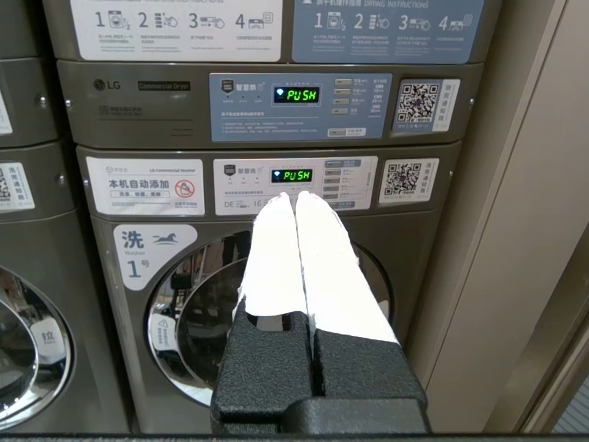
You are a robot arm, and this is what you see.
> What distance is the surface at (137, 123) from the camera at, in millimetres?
The depth is 590mm.
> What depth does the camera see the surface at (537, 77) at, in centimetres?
Somewhere near 66.4cm.
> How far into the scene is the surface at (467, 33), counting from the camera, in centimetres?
I'd say 62.1cm.
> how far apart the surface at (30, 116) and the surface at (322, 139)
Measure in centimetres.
46.0cm or so.
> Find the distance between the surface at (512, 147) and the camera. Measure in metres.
Estimated at 0.724m.
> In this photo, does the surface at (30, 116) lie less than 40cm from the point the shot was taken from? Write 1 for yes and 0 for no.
0
